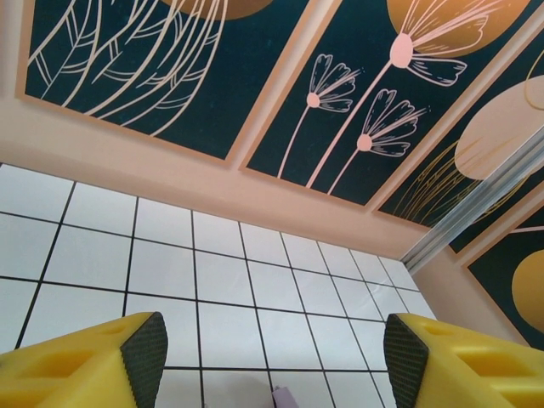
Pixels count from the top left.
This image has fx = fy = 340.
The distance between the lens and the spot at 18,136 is 498 mm.
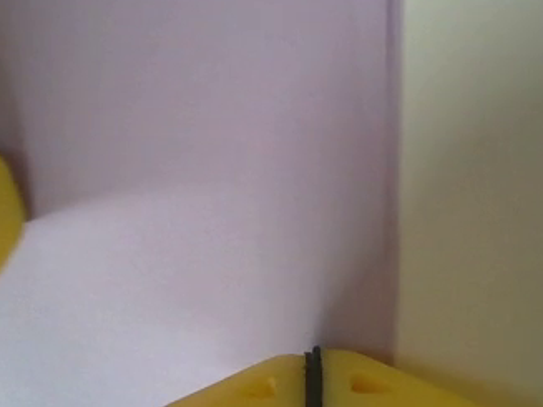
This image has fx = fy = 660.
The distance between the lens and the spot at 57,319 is 134 mm.
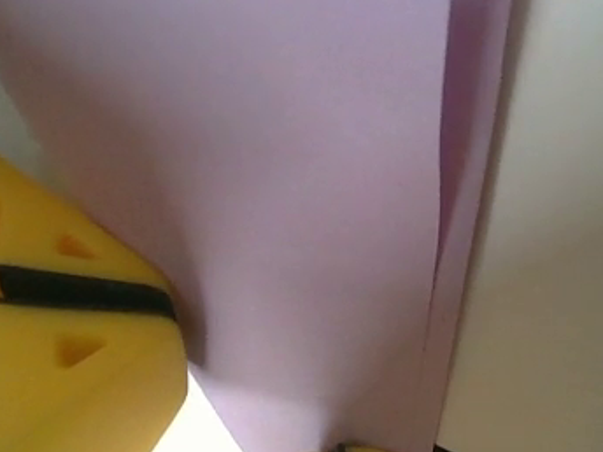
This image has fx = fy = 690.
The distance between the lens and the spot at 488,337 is 73 mm.
